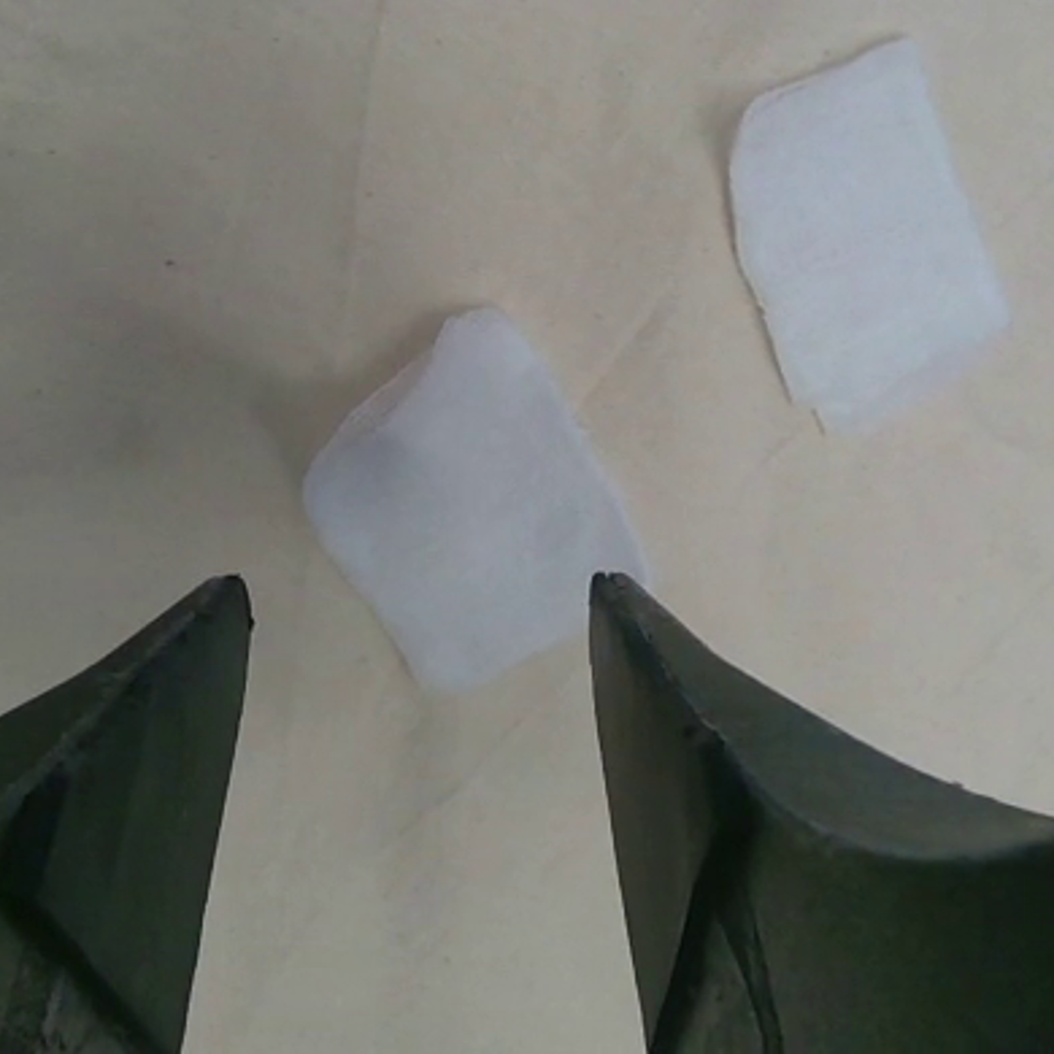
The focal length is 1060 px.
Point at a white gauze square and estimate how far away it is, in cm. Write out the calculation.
Pixel: (466, 506)
Endpoints: (354, 588), (580, 431)
Size in the image = √((580 − 354)² + (588 − 431)²) = 275 px
Real size ≈ 5.1 cm
Distance = focal length × real size ÷ size in the image = 1060 × 5.1 ÷ 275 = 19.7 cm
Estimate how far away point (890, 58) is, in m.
0.194
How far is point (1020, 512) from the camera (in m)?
0.239
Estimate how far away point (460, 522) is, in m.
0.194
